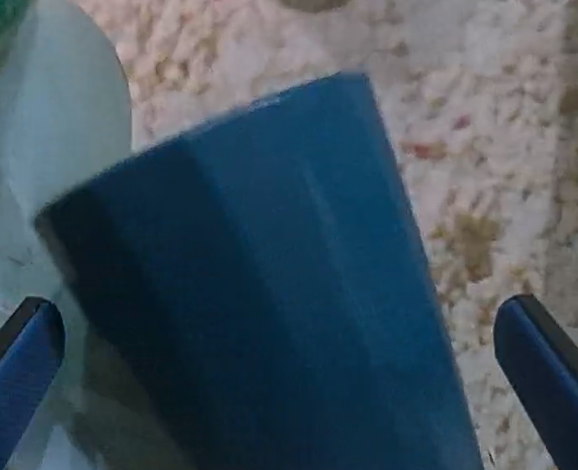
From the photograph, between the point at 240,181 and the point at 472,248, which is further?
the point at 472,248

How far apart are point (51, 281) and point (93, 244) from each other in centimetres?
6.2

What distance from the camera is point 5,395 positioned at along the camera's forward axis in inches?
3.33

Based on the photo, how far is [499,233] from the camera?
5.09 inches

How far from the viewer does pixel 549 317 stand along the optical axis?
0.100 meters

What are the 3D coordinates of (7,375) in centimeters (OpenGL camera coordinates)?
(-5.3, -2.9, -8.6)

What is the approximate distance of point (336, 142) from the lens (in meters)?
0.070

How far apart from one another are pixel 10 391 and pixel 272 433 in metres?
0.052

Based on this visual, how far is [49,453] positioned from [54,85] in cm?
10.1

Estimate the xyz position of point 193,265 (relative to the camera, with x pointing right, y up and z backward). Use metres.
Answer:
(-0.013, -0.004, -0.068)

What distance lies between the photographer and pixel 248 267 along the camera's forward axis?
0.224 ft

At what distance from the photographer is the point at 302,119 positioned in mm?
68

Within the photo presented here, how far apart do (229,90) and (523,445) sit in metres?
0.130

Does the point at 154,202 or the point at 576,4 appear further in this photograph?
the point at 576,4

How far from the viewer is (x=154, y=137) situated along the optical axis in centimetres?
12.3

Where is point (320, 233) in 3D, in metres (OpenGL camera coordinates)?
(0.004, 0.000, -0.070)

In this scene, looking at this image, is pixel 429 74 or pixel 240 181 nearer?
pixel 240 181

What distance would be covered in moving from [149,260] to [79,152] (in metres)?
0.068

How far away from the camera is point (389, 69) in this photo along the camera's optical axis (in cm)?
12.7

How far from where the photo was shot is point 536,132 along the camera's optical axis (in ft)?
0.425
